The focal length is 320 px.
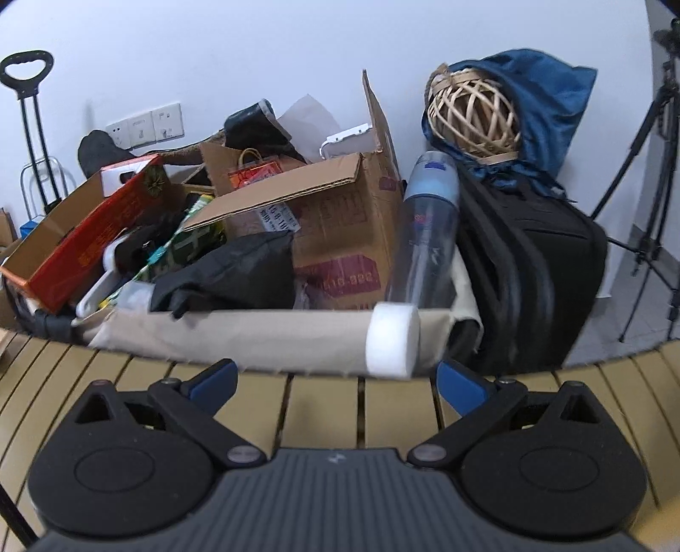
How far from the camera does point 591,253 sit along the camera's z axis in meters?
0.387

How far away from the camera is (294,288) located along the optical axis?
0.332 meters

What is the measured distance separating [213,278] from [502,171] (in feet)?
1.747

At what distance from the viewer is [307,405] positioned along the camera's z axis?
23.8cm

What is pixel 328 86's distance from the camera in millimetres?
617

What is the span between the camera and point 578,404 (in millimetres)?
74

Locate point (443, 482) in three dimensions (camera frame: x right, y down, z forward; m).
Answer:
(0.020, 0.038, 0.050)

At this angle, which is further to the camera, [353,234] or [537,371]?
[353,234]

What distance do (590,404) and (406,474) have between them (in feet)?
0.215

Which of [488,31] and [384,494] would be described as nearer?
[384,494]

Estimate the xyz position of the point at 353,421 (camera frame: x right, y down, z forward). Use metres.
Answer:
(0.012, 0.105, 0.224)

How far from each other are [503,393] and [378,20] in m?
0.758

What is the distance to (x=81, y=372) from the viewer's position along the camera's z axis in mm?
259

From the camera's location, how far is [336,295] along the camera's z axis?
39.7 cm

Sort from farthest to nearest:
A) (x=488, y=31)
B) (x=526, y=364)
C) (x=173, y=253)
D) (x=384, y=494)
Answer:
(x=488, y=31) → (x=173, y=253) → (x=526, y=364) → (x=384, y=494)

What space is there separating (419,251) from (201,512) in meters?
0.337

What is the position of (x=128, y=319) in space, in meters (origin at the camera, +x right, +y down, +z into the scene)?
(-0.238, 0.041, 0.301)

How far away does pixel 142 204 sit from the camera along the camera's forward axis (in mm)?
473

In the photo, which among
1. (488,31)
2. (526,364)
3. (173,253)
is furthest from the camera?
(488,31)

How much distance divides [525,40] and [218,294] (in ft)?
2.804

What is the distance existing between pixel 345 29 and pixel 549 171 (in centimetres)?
52.5

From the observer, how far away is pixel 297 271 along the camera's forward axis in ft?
1.296
